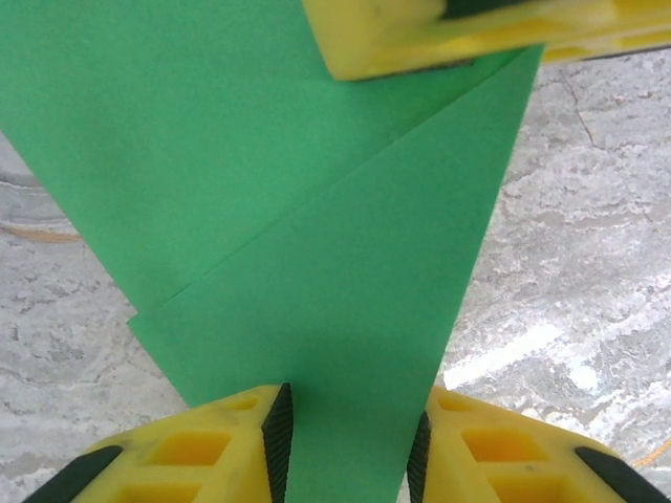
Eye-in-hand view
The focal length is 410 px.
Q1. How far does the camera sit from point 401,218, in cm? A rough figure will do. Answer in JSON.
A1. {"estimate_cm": 8}

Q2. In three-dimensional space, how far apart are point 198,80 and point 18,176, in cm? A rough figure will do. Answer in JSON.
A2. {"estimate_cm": 5}

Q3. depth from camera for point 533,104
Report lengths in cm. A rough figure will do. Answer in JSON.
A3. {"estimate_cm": 10}

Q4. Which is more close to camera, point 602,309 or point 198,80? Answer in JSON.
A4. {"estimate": "point 198,80"}

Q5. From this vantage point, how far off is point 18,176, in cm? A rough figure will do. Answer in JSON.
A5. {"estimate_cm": 10}

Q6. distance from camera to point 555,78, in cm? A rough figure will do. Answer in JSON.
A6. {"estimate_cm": 11}

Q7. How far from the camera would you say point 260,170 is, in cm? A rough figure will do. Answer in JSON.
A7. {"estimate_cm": 9}

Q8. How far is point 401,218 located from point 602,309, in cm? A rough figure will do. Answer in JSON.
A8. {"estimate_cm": 7}

